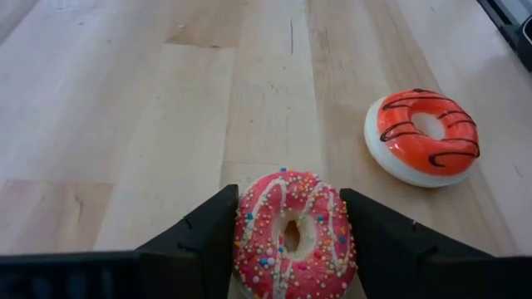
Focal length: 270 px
Which side should I shove the red donut at pixel 422,136 from, right or left, so it slides out of the frame across the more distant side edge?
Answer:
right
If you packed items into a bag while scanning the picture left to right, would the red donut at pixel 422,136 go in after the pink donut at pixel 293,237?
Answer:
yes
